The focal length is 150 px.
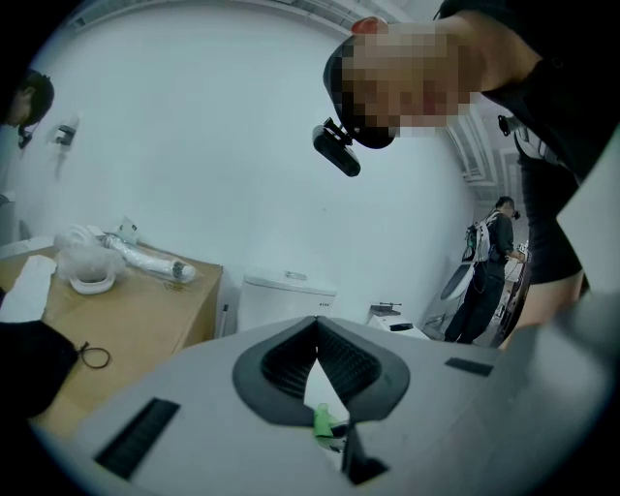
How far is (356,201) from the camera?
2.555 feet

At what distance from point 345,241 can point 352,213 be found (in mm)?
161

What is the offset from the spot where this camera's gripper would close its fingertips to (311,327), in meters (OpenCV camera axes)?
(-0.008, 0.004, -0.014)

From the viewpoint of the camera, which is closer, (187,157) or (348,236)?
(187,157)

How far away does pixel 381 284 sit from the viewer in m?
0.96

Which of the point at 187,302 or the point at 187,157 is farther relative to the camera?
the point at 187,157

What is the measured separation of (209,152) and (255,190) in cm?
26.4

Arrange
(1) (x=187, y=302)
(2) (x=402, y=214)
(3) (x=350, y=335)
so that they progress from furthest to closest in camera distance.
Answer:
(2) (x=402, y=214) > (1) (x=187, y=302) > (3) (x=350, y=335)

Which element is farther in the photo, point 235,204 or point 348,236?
point 348,236

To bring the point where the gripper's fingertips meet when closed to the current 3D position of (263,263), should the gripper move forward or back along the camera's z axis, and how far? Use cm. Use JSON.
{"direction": "forward", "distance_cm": 53.0}

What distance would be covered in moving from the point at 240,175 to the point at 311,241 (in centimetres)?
43.9

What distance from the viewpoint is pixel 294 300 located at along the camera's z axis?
0.50m

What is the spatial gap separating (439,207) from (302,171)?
1.47 meters

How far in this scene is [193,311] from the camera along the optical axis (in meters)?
0.27

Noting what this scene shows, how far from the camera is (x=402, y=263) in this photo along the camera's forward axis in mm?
1029

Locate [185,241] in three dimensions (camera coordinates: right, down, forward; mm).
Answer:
(-526, -23, 496)

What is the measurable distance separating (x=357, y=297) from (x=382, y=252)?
341mm

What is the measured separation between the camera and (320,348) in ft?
0.32

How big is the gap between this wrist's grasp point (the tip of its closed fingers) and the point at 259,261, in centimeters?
57.3

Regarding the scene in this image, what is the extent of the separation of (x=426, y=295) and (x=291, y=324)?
73.05 inches

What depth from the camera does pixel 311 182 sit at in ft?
2.19

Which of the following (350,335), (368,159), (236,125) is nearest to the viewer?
(350,335)

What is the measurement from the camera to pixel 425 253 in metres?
1.17

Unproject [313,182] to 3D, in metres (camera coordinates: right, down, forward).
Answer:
(0.007, -0.313, 0.672)

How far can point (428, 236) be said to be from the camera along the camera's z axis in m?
1.16

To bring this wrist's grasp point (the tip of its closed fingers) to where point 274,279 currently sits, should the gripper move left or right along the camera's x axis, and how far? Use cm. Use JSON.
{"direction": "left", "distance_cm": 13.3}

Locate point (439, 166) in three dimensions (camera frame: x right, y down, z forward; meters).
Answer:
(1.366, -0.871, 1.150)
